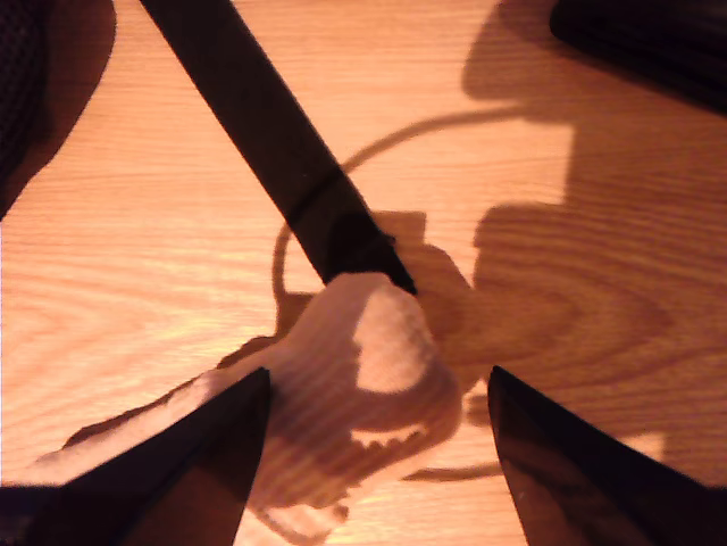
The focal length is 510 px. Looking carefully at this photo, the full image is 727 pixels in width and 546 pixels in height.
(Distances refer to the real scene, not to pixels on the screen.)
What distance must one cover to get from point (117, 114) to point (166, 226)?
4.4 centimetres

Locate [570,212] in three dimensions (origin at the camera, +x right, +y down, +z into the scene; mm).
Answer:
(65, -21, 169)

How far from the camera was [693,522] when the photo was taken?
0.200 feet

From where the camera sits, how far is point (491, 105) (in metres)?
0.171

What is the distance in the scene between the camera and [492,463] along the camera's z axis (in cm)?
17.2

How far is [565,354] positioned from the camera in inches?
6.66

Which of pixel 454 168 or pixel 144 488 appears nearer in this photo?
pixel 144 488

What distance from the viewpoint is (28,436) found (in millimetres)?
189

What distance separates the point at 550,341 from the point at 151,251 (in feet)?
0.463

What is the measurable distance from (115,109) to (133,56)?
20 millimetres

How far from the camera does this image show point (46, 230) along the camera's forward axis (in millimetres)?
187

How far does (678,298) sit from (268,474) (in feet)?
0.447

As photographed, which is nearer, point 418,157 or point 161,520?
point 161,520

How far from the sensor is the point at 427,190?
174mm

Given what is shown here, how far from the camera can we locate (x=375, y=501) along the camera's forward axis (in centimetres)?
17.6

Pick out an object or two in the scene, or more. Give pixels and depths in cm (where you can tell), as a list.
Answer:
- desk (138, 274): 18.4 cm
- socks (364, 388)

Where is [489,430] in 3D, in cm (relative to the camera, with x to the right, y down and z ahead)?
(3.9, 5.2, 17.2)
